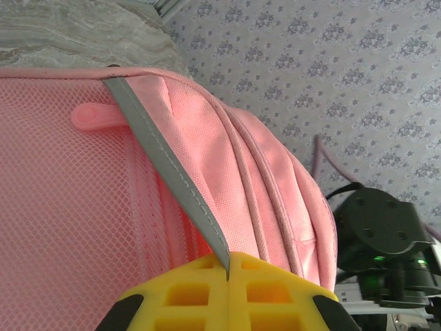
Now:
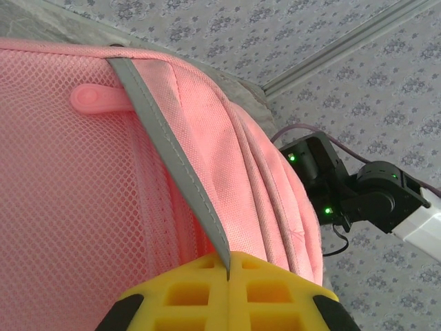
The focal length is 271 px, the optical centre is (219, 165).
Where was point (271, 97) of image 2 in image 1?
[169, 17]
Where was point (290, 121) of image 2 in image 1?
[195, 44]
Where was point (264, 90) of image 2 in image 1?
[158, 9]
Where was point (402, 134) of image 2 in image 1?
[305, 43]
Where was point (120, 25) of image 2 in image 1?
out of view
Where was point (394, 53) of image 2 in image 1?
out of view
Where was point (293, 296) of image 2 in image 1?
on the gripper
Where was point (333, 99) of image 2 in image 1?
[235, 11]
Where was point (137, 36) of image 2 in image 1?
out of view
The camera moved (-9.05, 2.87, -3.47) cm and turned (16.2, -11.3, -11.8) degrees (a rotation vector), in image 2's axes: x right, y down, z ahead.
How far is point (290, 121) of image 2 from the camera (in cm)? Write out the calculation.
Same point in image 1: (195, 44)
Lens distortion: small
With the camera's turn undone = (195, 44) rotated by (-16.2, 11.3, 11.8) degrees = (264, 130)
Parallax in x = 264 − 290 = -26 px
Pixels from centre = 264 − 219 = 45 px
Depth = (focal length × move right − pixels from centre × move ahead) / parallax = (271 × (-9.05) − 45 × (-3.47)) / (-26) = (-2452.55 − (-156.15)) / (-26) = -2296.4 / (-26) = 88.3 cm
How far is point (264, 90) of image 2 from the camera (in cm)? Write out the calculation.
Same point in image 1: (158, 9)
Lens distortion: small
With the camera's turn undone = (158, 9) rotated by (-16.2, 11.3, 11.8) degrees = (238, 97)
Parallax in x = 238 − 264 = -26 px
Pixels from centre = 238 − 219 = 19 px
Depth = (focal length × move right − pixels from centre × move ahead) / parallax = (271 × (-9.05) − 19 × (-3.47)) / (-26) = (-2452.55 − (-65.93)) / (-26) = -2386.62 / (-26) = 91.8 cm
